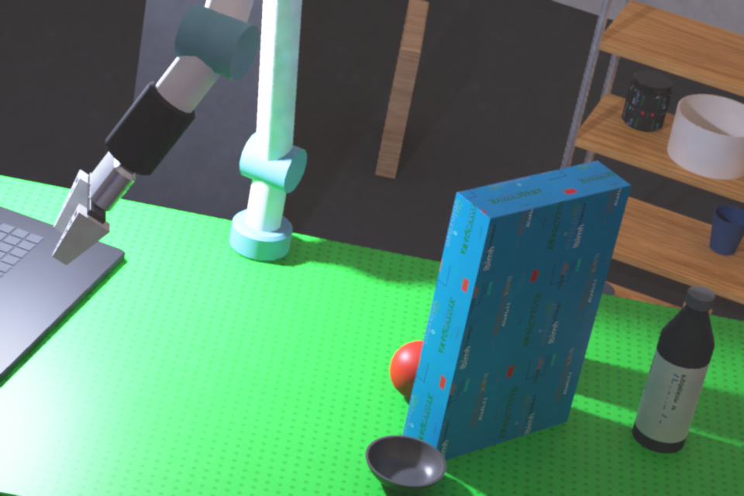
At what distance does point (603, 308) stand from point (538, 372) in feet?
1.074

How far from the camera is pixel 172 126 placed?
6.537 feet

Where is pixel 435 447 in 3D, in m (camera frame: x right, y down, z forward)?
(0.067, 0.213, 2.228)

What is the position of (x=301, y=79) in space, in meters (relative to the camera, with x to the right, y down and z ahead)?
(-0.169, -0.406, 5.040)

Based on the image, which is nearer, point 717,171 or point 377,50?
point 717,171

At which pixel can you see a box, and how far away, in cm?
(514,307), 218.1 cm

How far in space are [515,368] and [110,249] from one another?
0.533m

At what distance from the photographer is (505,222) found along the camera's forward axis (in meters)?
2.097

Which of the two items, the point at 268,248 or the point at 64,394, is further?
the point at 268,248

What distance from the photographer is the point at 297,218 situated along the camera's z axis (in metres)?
4.480

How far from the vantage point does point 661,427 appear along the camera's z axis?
7.591 ft

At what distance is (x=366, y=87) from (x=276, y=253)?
2.568 metres

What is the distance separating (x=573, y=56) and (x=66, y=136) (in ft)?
4.808

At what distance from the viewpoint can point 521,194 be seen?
84.02 inches

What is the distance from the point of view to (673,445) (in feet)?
7.638

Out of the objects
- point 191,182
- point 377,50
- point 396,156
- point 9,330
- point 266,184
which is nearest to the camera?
point 9,330

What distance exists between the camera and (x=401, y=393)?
2.318 meters

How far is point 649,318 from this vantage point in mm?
2570
